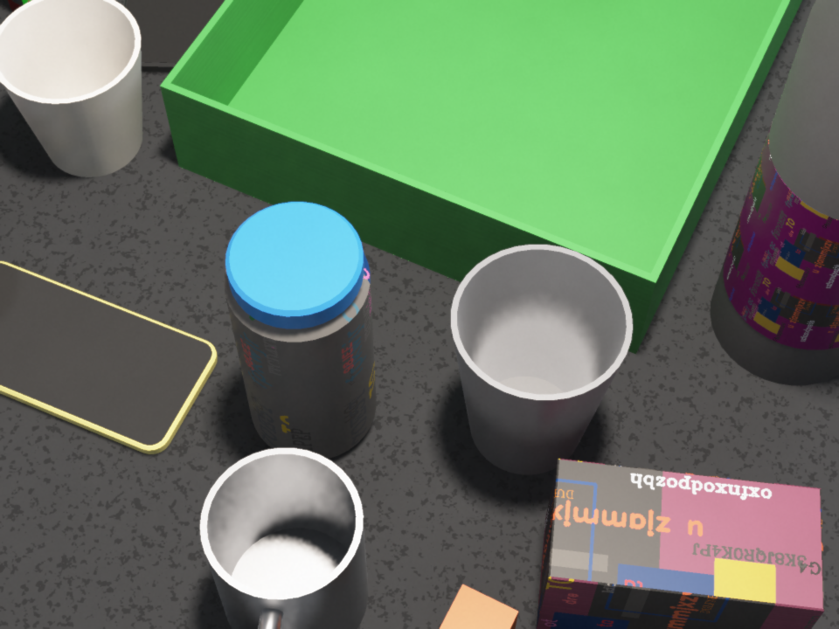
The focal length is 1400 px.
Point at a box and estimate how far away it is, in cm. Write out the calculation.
Location: (678, 551)
Opposite edges: (544, 543), (821, 543)
Size in pixels = 821 − 544 = 277 px
Actual size ≈ 12.9 cm
Distance = focal length × actual size ÷ size in pixels = 1400 × 12.9 ÷ 277 = 65.2 cm
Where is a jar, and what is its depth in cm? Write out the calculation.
Location: (303, 327)
Opposite edges: (233, 333), (373, 327)
Size in pixels = √((373 − 233)² + (333 − 327)²) = 140 px
Actual size ≈ 6.7 cm
Distance = focal length × actual size ÷ size in pixels = 1400 × 6.7 ÷ 140 = 67.0 cm
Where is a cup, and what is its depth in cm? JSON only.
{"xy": [73, 66], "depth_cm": 85.4}
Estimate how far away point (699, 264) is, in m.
0.820
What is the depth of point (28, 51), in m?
0.826
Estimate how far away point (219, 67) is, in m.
0.845
